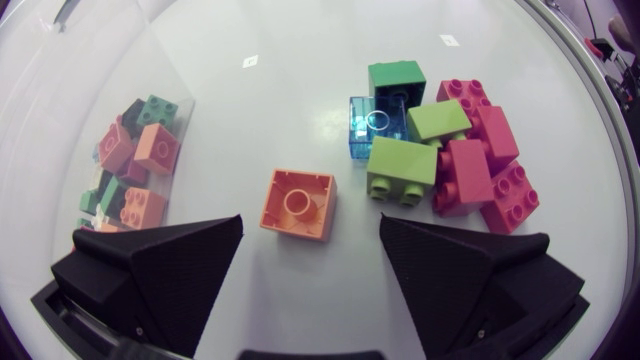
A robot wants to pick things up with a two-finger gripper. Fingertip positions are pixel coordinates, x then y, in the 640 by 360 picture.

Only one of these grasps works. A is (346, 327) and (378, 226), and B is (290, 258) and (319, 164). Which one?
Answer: B

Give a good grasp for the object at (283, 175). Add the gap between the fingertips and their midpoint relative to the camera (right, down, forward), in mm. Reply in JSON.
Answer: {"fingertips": [[261, 201], [354, 217]], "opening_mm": 54, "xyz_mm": [-3, 26, 122]}

